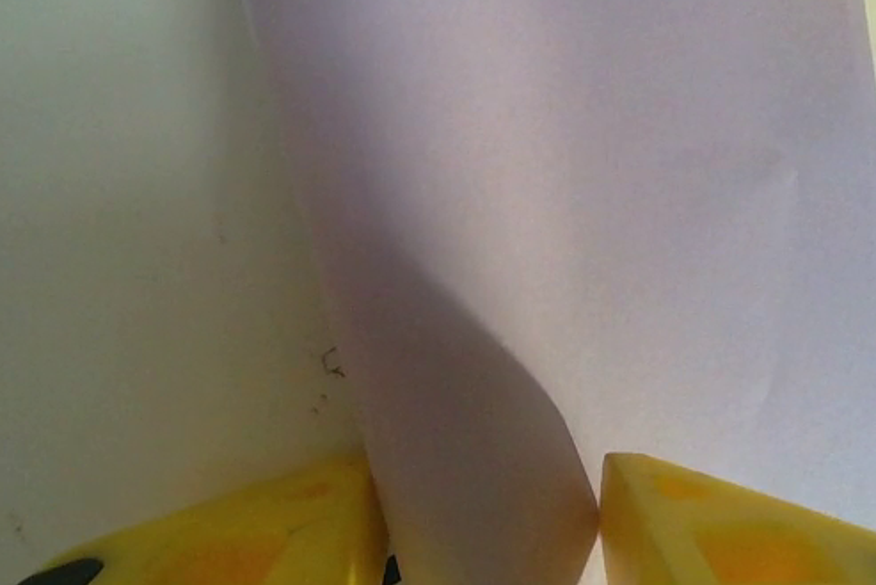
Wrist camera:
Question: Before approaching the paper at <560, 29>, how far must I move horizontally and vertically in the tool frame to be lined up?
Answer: Right by 9 millimeters, up by 54 millimeters.

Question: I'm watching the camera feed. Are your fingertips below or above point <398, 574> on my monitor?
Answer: Above.

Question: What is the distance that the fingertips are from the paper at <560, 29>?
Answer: Approximately 62 millimeters.

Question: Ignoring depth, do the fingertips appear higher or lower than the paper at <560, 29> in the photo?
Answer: Lower.

